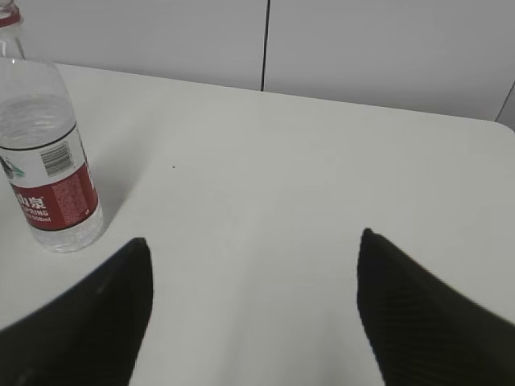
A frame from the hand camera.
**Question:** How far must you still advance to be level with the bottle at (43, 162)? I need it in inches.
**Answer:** Approx. 7.2 inches.

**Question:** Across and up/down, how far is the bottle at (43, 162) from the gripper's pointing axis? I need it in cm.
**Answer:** You'd move 15.6 centimetres left and 4.0 centimetres down.

